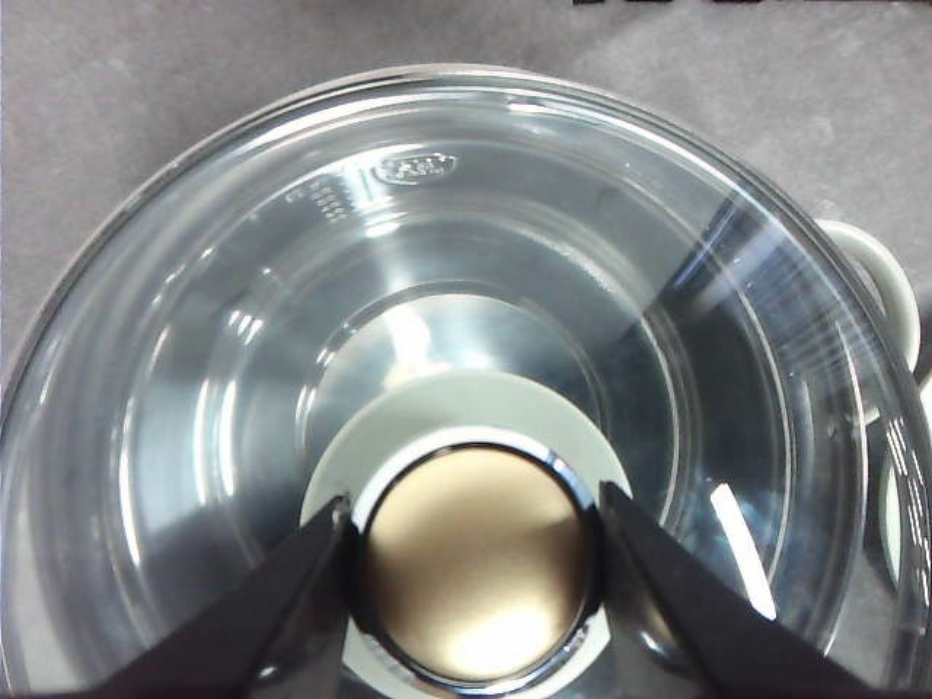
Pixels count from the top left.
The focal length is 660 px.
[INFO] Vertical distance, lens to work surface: 33.1 centimetres.
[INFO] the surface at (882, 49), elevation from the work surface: 0.0 centimetres.
